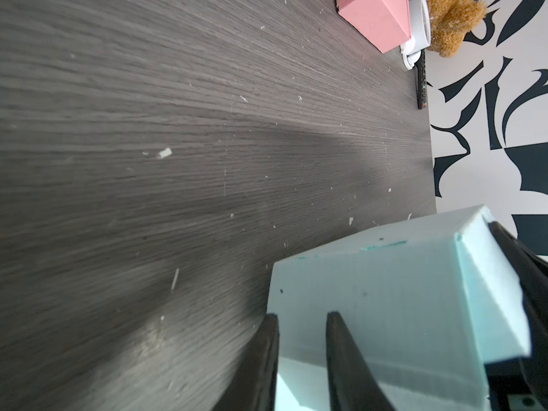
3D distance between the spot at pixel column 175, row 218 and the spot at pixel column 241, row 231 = 4.0 cm
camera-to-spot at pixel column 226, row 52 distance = 14.1 cm
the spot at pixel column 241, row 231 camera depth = 14.5 cm
